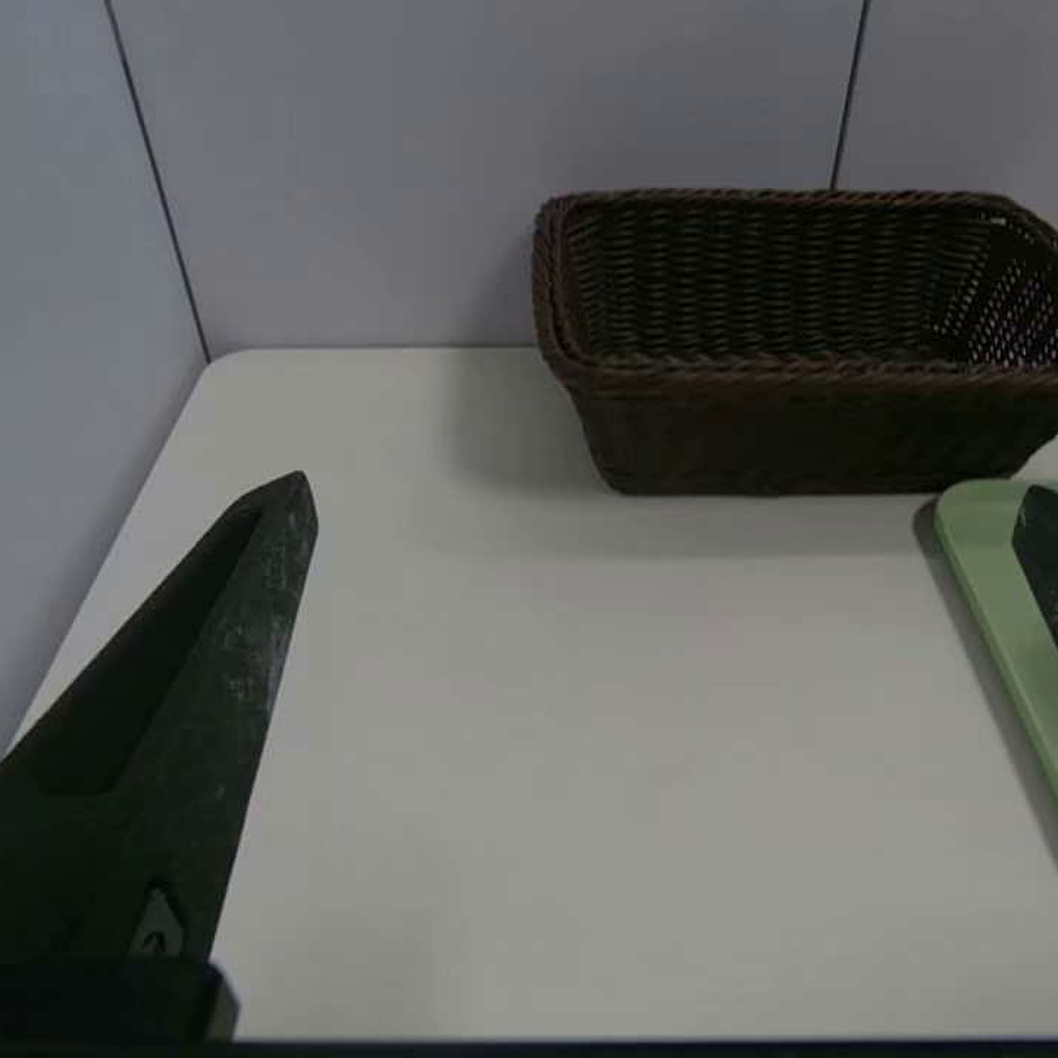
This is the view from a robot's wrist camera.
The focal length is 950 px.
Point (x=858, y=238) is 8.1 centimetres above the work surface.
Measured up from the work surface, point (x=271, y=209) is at 9.7 centimetres.
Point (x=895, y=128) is 14.2 centimetres above the work surface.
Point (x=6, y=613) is 2.5 centimetres above the work surface.
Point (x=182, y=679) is 26.1 centimetres above the work surface.
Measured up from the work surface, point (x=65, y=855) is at 26.4 centimetres.
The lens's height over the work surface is 32.7 centimetres.
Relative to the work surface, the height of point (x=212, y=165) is 12.5 centimetres.
